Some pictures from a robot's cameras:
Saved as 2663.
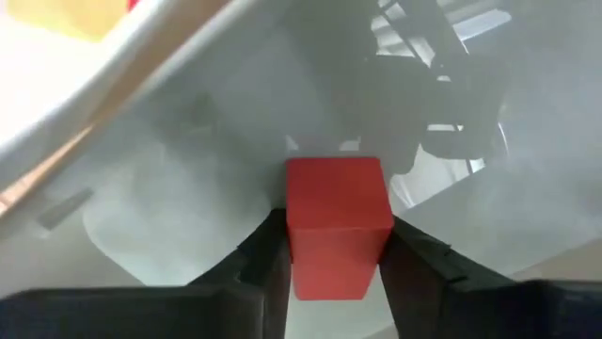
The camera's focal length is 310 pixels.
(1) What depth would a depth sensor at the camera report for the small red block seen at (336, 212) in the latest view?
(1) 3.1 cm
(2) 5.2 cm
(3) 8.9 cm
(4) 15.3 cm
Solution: 3
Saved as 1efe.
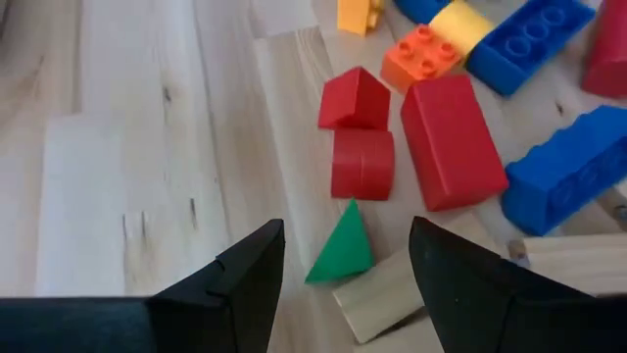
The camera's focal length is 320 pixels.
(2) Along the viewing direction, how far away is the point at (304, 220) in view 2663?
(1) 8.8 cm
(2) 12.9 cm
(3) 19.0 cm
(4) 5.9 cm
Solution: 1
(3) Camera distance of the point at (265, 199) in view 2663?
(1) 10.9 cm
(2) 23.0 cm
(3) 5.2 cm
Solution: 1
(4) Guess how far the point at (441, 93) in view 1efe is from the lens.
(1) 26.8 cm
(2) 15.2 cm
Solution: 2
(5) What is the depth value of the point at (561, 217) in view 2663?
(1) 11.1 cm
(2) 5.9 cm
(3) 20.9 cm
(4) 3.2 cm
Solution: 1
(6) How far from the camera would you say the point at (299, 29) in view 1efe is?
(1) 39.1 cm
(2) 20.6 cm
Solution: 2
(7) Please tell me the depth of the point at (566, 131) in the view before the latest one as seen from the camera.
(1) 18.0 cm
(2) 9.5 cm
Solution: 2
